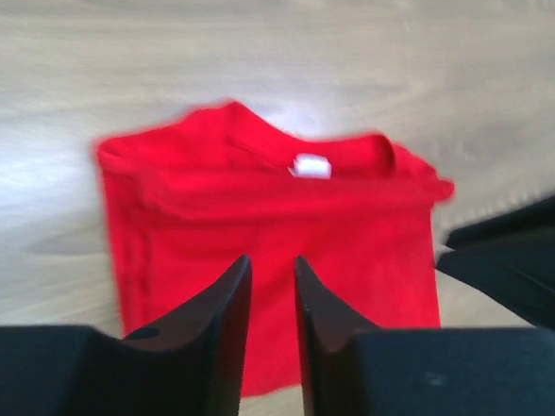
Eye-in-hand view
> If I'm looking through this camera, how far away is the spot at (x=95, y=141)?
237 mm
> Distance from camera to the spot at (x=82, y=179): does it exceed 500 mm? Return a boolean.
False
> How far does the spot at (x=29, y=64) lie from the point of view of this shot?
222 mm
